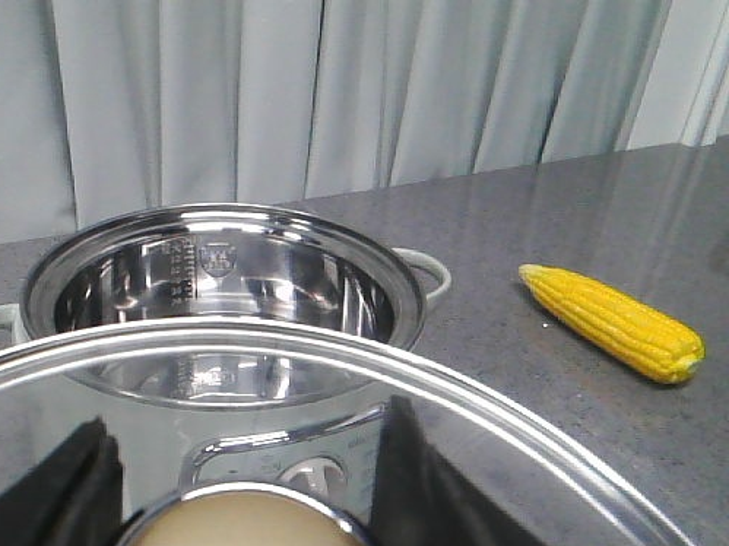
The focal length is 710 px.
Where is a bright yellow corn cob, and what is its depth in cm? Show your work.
Pixel: (630, 329)
Endpoints: (519, 267), (696, 367)
Size in pixels = √((696 - 519)² + (367 - 267)²) = 203 px
Physical size ≈ 18.1 cm
Depth = focal length × physical size / size in pixels = 710 × 18.1 / 203 = 63.3 cm
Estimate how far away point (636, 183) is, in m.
0.980
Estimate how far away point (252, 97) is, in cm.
79.5
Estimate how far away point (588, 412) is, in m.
0.550
